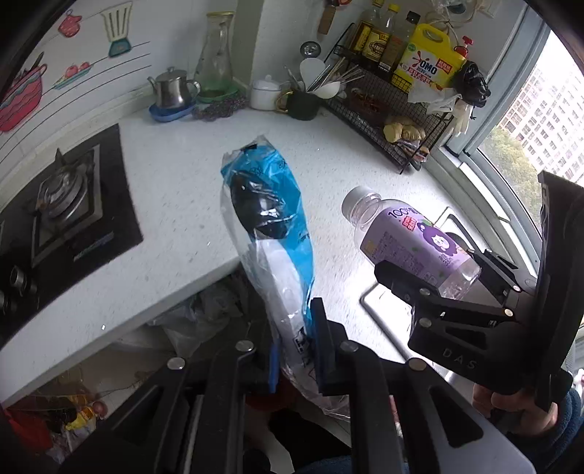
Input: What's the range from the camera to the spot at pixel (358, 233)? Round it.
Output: 17 cm.
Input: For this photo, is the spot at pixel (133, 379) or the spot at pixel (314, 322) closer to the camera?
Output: The spot at pixel (314, 322).
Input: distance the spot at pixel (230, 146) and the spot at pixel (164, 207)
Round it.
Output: 19 cm.
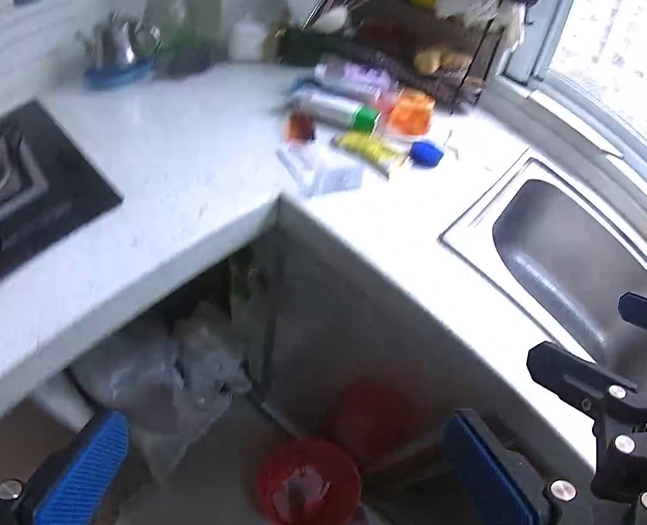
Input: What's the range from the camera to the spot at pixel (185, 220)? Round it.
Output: 33 cm.
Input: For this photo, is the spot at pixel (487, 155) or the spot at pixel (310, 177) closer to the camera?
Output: The spot at pixel (310, 177).
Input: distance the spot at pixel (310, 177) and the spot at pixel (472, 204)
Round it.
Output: 20 cm.
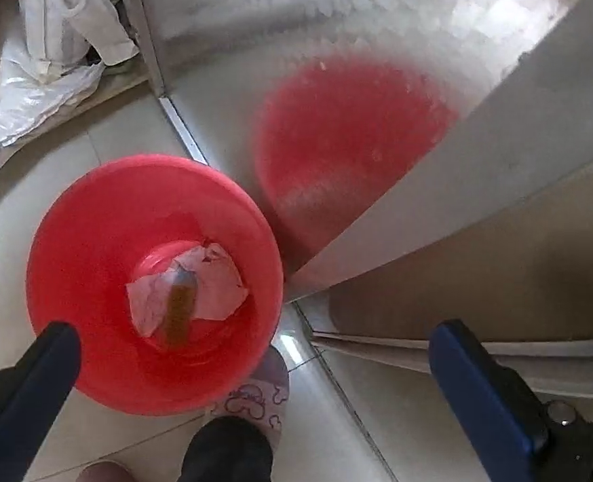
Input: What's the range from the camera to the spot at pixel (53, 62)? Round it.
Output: 41 cm.
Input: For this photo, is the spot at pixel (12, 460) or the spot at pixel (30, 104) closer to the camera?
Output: The spot at pixel (12, 460).
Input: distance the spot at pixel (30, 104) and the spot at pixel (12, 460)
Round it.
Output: 50 cm.
